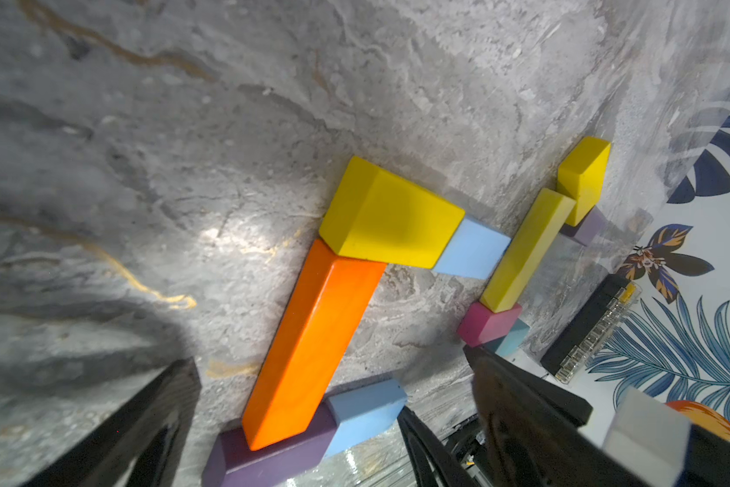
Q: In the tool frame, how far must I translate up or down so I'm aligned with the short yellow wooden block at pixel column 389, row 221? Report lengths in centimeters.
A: 3.9 up
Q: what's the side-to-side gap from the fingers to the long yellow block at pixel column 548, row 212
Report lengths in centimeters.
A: 14.3 right
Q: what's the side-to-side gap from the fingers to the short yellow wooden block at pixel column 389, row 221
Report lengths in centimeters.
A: 1.9 right
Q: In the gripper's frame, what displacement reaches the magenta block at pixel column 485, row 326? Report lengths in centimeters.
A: 11.0 right; 7.8 down; 9.3 forward
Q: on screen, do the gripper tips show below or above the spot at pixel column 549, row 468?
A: above
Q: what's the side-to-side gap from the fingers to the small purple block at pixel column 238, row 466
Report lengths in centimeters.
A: 4.1 left
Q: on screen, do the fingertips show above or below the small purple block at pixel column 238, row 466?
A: above
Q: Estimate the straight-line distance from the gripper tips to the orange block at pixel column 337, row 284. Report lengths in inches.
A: 1.1
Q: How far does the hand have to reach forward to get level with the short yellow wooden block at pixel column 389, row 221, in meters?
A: 0.029
